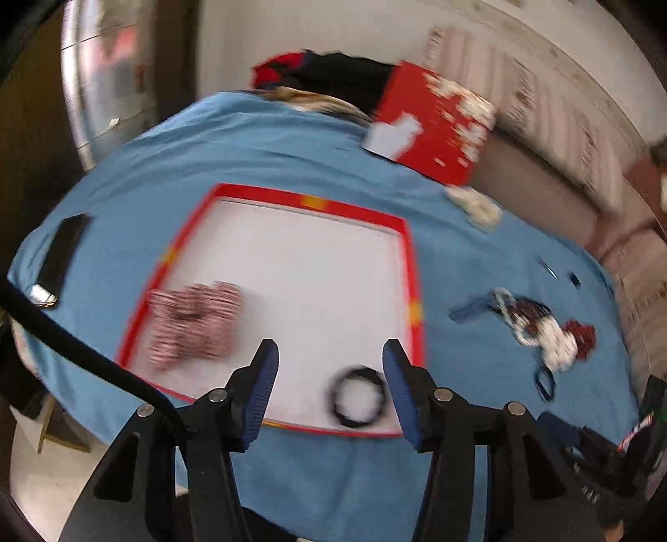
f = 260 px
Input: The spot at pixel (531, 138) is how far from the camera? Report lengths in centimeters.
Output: It's 40.7cm away.
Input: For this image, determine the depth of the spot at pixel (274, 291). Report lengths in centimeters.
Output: It's roughly 25.3cm from the lens.
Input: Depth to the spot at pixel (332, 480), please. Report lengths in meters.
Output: It's 0.165m away.
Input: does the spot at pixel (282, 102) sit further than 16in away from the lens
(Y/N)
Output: Y.
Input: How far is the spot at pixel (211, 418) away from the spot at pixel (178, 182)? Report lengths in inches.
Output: I get 15.4in.
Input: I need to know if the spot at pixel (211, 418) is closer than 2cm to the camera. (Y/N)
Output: N.
